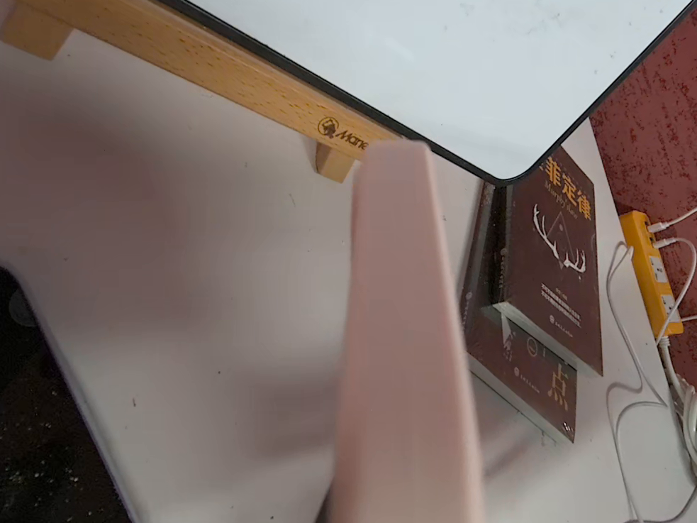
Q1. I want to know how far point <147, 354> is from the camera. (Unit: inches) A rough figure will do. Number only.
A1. 8

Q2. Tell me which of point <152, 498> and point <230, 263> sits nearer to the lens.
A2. point <152, 498>

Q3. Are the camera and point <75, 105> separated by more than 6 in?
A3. Yes

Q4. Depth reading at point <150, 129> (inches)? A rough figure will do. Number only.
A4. 9

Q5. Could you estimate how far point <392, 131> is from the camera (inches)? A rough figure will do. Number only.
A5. 11

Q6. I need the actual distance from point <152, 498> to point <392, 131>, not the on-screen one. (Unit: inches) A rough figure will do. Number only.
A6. 8

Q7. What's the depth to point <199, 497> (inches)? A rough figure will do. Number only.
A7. 8

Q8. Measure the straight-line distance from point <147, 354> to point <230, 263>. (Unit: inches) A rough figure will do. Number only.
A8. 2

